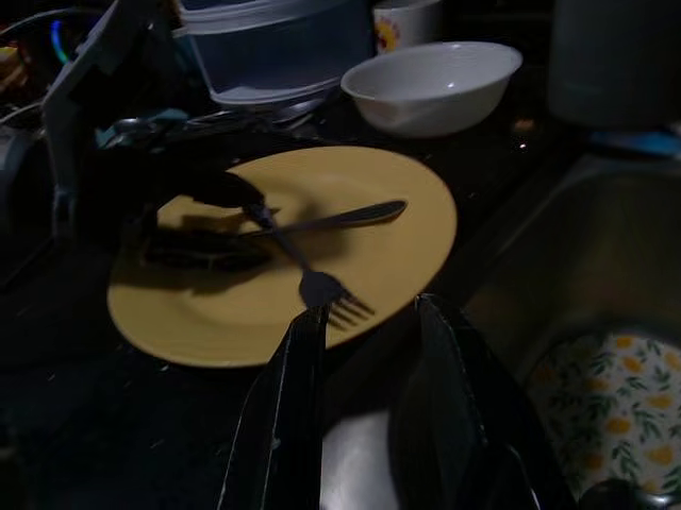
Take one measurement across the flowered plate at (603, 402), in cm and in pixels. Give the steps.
Physical size: about 13.5 cm
Edges: (603, 336), (603, 479)
Size in the image = 479 - 336 = 143 px
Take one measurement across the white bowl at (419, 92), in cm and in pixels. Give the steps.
Physical size: about 12.5 cm
Edges: (355, 103), (508, 77)
Size in the image = sqrt((508 - 355)^2 + (103 - 77)^2) = 155 px
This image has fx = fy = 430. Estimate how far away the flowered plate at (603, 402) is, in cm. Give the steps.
Distance from the camera = focal length * physical size / size in the image = 430 * 13.5 / 143 = 40.6 cm
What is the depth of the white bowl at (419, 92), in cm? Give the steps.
Distance from the camera = focal length * physical size / size in the image = 430 * 12.5 / 155 = 34.7 cm
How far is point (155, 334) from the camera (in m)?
0.224
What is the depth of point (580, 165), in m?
0.358
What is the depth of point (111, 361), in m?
0.237
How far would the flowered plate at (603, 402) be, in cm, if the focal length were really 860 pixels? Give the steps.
Distance from the camera = focal length * physical size / size in the image = 860 * 13.5 / 143 = 81.2 cm
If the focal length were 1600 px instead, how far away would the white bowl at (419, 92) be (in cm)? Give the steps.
Distance from the camera = focal length * physical size / size in the image = 1600 * 12.5 / 155 = 129.0 cm
